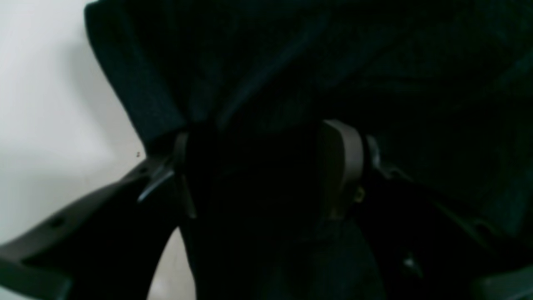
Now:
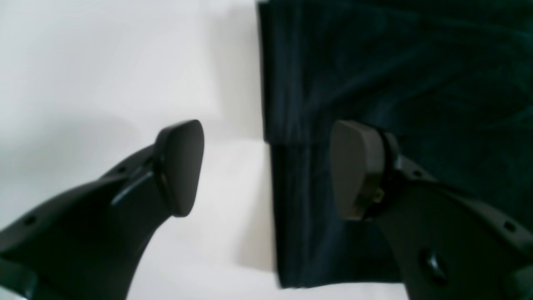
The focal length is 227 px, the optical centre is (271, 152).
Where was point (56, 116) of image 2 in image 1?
out of view
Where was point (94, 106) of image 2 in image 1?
out of view
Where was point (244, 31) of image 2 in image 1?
[53, 95]
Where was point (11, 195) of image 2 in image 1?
out of view
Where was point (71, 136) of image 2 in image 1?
out of view
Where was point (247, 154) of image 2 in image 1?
hidden
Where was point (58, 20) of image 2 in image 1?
out of view
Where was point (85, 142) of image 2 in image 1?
out of view
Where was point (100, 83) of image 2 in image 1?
out of view
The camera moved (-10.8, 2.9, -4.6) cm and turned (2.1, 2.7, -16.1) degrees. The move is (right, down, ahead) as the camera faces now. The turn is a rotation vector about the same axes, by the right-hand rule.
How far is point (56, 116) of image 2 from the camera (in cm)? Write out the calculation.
Match in image 1: out of view, so can't triangulate
Depth: about 20.5 cm
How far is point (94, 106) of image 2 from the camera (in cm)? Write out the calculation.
Match in image 1: out of view, so can't triangulate
Depth: about 20.0 cm
